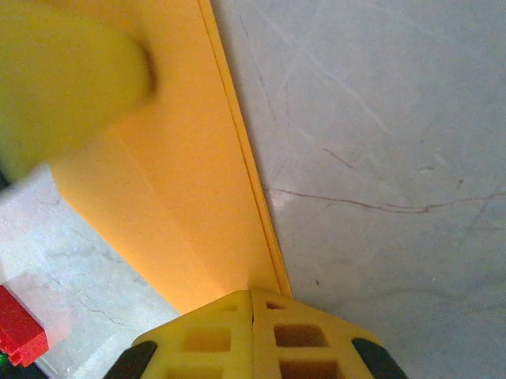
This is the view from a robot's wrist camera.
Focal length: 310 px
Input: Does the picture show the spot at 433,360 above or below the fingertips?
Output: Below.
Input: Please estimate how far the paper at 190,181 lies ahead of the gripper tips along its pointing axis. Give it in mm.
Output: 10 mm.
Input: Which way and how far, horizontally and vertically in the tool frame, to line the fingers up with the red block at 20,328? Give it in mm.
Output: Left 186 mm and down 135 mm.
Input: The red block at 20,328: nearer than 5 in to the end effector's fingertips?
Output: No.
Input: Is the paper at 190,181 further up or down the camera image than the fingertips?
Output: Up.
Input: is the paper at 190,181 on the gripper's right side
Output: No.
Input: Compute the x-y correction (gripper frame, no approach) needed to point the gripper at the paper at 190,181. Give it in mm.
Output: Left 18 mm and up 37 mm.
